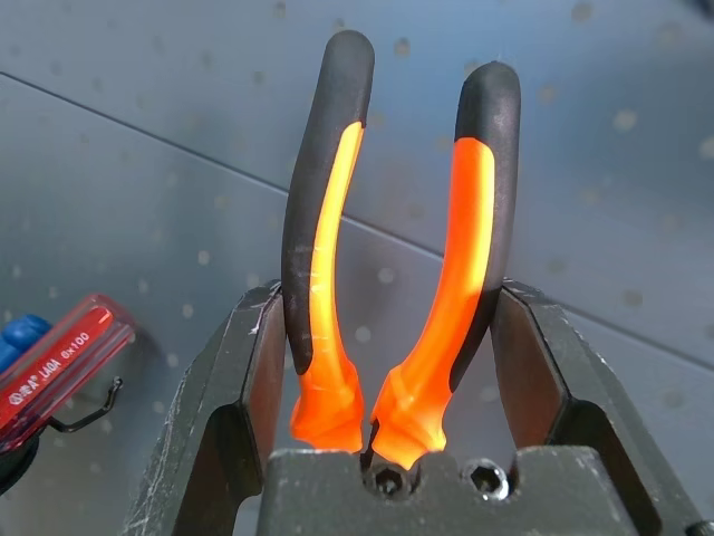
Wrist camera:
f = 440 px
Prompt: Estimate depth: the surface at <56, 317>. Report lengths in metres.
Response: 0.217m

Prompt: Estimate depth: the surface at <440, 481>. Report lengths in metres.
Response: 0.063m

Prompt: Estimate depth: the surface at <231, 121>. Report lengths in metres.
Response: 0.174m

